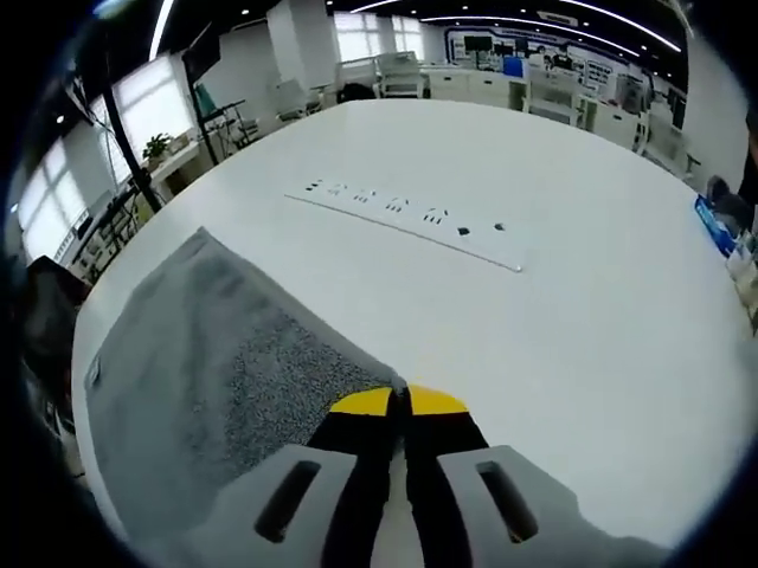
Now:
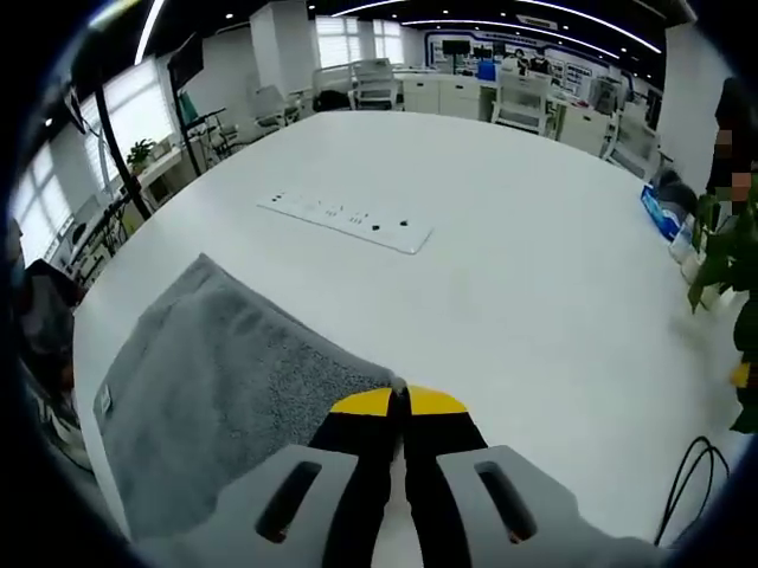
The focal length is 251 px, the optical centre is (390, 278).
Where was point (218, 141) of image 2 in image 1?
[238, 135]
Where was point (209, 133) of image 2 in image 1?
[228, 126]
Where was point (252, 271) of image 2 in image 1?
[280, 286]
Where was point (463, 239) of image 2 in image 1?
[564, 251]
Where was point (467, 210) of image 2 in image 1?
[556, 213]
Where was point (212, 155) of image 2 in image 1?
[232, 149]
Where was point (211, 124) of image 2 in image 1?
[230, 117]
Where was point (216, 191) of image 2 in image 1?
[233, 180]
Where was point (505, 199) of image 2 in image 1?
[588, 202]
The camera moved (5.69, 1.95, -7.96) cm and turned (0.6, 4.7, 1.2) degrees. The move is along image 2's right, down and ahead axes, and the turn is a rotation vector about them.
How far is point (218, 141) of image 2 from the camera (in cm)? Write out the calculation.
Same point in image 1: (238, 135)
Lens distortion: too large to triangulate
Depth by eye: about 176.6 cm
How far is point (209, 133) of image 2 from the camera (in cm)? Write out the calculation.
Same point in image 1: (228, 126)
Lens distortion: too large to triangulate
Depth by eye: about 145.3 cm
